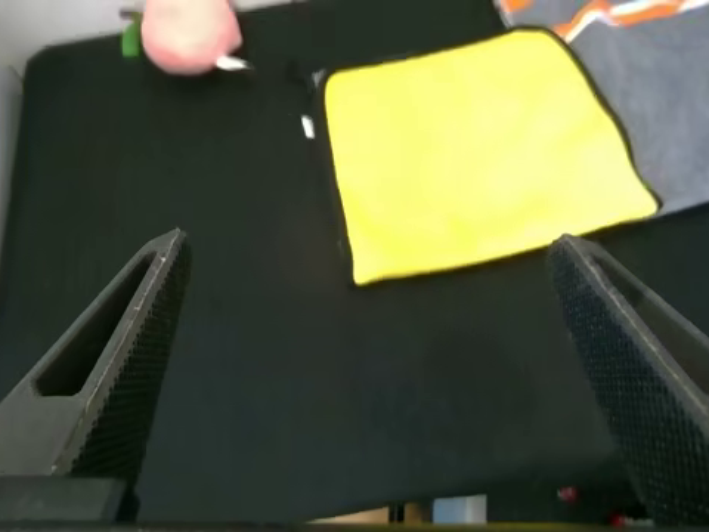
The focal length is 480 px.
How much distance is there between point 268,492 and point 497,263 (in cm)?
28.7

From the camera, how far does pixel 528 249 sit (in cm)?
45.9

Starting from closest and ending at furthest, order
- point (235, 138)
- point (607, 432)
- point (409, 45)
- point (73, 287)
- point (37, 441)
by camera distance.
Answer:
point (37, 441) < point (607, 432) < point (73, 287) < point (235, 138) < point (409, 45)

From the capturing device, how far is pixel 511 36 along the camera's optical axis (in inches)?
22.10

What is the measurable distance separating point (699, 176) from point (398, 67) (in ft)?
1.078

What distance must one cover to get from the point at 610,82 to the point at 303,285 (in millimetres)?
399

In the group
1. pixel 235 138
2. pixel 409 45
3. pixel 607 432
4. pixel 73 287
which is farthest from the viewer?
pixel 409 45

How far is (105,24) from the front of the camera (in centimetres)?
59.9

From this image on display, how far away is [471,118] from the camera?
52.0cm

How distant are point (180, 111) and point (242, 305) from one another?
0.861 ft

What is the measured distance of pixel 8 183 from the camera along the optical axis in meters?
0.533

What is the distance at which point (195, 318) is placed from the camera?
17.47 inches

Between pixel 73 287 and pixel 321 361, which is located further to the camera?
pixel 73 287

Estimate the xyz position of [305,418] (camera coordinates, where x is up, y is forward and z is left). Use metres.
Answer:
(-0.130, 0.406, 0.043)

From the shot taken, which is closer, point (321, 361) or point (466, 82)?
point (321, 361)

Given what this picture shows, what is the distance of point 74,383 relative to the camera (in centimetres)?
8.1

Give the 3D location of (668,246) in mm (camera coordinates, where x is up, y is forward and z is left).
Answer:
(19, 464, -295)

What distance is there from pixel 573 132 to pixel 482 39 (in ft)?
0.568

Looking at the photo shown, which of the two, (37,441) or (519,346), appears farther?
(519,346)

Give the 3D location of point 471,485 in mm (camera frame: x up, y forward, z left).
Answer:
(-174, 384, -93)

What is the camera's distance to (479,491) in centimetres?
38.6

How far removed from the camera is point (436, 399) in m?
0.411
